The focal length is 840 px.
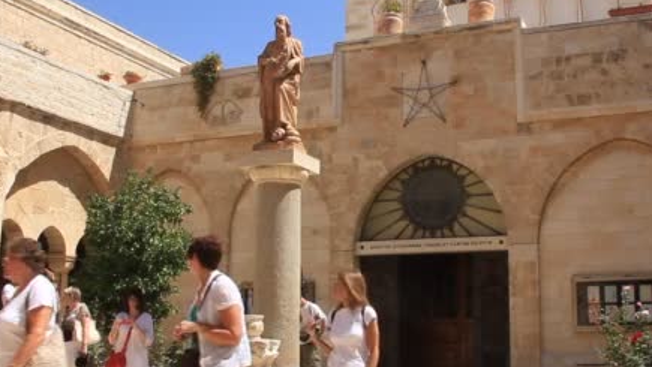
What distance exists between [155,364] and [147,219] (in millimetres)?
2431

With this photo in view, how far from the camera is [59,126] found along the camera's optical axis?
1731 centimetres

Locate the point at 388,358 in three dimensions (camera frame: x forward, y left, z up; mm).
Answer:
(17214, -1289, -3585)

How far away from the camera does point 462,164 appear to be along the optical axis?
52.6 feet

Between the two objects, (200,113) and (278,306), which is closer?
(278,306)

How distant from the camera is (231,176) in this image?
18094 millimetres

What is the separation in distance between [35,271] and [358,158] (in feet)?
40.3

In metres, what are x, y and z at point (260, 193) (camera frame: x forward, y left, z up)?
(9.22, 0.72, -0.11)

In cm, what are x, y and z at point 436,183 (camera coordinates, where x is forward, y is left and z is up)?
(1648, -218, 0)

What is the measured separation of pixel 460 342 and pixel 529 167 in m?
4.67

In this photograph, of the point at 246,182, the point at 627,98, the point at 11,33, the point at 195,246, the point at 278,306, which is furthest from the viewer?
the point at 11,33

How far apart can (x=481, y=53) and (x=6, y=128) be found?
29.8ft

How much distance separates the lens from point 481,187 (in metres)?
16.1

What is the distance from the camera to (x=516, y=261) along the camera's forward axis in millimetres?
15274

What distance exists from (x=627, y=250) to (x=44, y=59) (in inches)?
462

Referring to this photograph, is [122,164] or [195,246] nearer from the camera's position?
[195,246]

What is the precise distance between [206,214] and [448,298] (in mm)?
5621

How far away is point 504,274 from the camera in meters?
17.0

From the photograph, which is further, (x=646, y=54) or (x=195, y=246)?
(x=646, y=54)

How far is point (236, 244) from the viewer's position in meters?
18.0

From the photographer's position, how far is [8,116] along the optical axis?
16.1m

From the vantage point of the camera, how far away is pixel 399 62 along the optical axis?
16893 mm

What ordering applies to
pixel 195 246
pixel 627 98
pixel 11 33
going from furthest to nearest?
pixel 11 33 > pixel 627 98 > pixel 195 246
